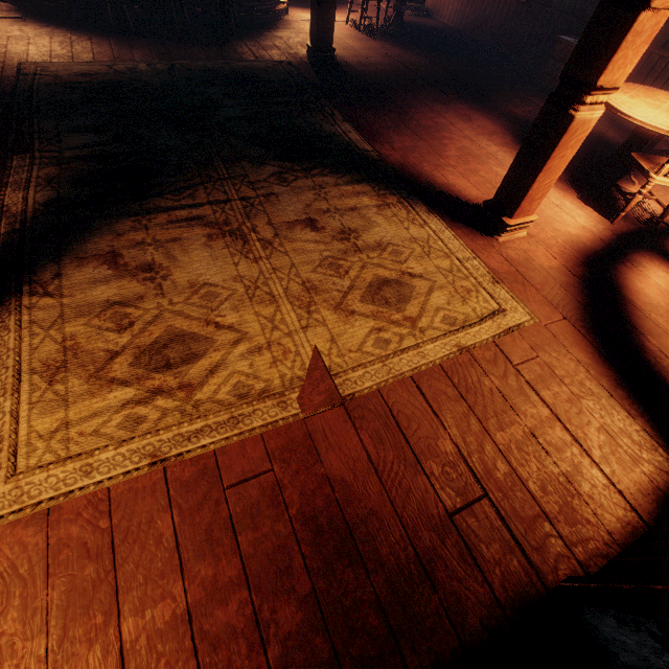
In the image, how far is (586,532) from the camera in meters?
1.74

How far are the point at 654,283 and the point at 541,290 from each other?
1200 millimetres

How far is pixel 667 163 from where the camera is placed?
121 inches

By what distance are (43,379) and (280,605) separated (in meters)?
1.69

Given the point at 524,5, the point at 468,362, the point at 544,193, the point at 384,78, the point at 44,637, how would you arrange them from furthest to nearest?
the point at 524,5 > the point at 384,78 > the point at 544,193 > the point at 468,362 > the point at 44,637

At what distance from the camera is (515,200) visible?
2.90m

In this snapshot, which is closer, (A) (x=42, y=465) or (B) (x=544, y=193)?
(A) (x=42, y=465)

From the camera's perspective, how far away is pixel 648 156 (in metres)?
3.44

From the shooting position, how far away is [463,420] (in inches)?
79.7

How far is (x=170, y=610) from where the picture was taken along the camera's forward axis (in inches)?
54.0

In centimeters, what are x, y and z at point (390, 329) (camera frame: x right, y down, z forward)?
(39, -3, 234)

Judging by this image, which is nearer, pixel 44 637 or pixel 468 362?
pixel 44 637

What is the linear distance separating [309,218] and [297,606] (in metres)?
2.65

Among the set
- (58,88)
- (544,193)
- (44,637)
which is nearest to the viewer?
(44,637)

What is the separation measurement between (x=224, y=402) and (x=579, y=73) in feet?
10.2

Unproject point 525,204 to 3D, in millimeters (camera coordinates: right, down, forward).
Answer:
(1652, -1127, 2896)

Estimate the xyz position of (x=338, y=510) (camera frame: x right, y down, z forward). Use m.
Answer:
(0.02, 0.87, 1.66)

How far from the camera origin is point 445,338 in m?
2.36

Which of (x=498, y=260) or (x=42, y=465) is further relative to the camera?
(x=498, y=260)

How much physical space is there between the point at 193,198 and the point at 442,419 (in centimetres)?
269

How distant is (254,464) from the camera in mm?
1738

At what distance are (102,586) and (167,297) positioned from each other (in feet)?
5.17

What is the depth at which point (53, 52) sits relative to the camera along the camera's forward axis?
4.45 m
